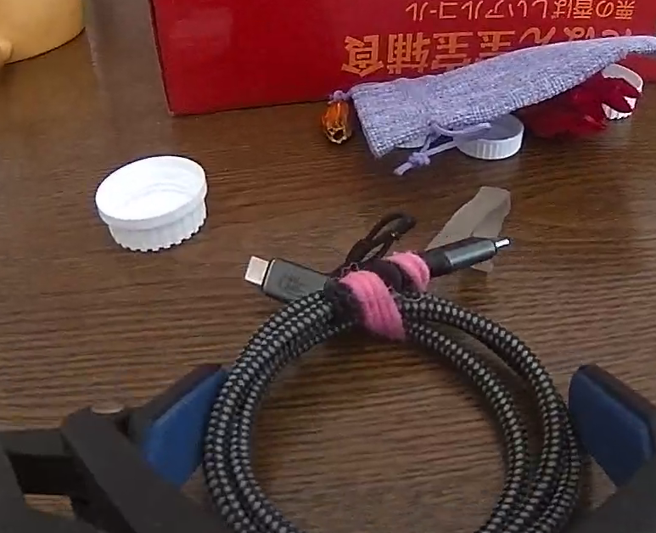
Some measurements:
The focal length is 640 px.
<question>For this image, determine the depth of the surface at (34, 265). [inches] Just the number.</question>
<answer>8.7</answer>
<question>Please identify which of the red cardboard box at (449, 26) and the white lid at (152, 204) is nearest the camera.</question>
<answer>white lid</answer>
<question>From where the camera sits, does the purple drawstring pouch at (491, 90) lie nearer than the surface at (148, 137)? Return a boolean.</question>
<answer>true</answer>
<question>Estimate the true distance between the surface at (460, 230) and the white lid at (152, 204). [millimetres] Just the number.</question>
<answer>107</answer>
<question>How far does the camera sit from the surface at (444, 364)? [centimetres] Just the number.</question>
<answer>17.3</answer>
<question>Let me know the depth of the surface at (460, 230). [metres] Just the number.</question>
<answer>0.210</answer>
